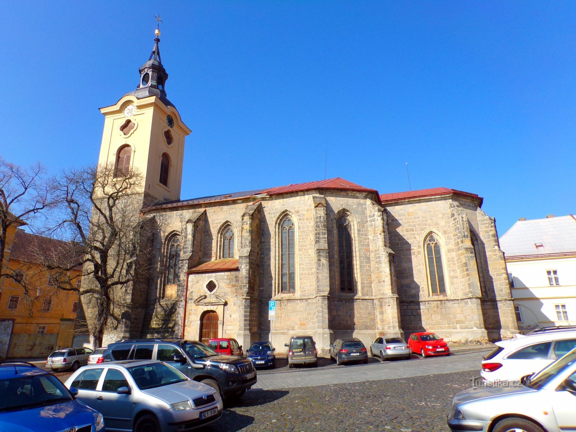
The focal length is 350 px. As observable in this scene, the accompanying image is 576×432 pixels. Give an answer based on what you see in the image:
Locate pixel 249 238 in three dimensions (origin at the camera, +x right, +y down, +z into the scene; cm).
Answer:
(-246, 144, 2227)

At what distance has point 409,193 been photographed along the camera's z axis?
2566cm

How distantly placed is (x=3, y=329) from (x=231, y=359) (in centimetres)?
2890

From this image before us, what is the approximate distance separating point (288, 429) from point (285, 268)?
1617 centimetres

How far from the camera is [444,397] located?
27.9 ft

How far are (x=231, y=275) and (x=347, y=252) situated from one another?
7.51m

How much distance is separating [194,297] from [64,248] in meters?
8.62

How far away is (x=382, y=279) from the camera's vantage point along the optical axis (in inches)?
846

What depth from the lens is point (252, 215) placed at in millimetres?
22953

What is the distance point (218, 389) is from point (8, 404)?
188 inches

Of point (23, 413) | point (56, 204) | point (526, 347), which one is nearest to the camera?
point (23, 413)

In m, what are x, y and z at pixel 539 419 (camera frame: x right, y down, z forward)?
(3.06, 2.48, 4.26)

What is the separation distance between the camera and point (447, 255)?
23.1 meters

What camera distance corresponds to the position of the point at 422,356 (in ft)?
57.5

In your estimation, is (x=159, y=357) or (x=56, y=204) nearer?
(x=159, y=357)

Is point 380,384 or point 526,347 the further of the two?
point 380,384

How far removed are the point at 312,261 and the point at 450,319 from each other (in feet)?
30.3

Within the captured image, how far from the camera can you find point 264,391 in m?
10.5

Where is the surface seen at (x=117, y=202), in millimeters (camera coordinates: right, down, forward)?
(-13453, -1031, 27531)

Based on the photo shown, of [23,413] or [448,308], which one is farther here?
[448,308]

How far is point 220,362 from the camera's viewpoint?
9.18 metres

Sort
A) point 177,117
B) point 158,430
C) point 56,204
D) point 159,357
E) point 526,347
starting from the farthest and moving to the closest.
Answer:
point 177,117 > point 56,204 > point 159,357 > point 526,347 > point 158,430

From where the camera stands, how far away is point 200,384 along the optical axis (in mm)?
7227
